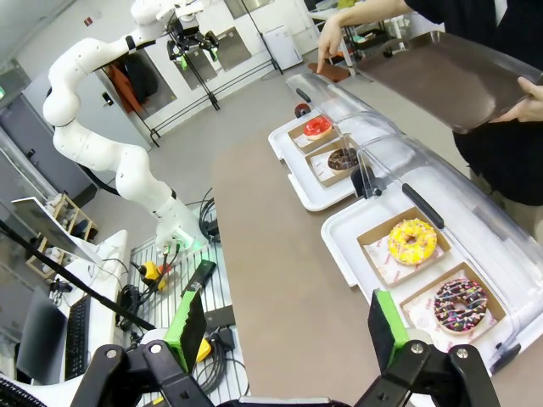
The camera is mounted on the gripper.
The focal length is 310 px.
From the spot at pixel (311, 100), how far is the yellow donut at (413, 242)? (in feet) -> 1.4
Find the depth of the yellow donut at (413, 242). (in feet) -> 1.8
nearer the camera? the spot at pixel (96, 12) or the spot at pixel (311, 100) -> spot at pixel (311, 100)
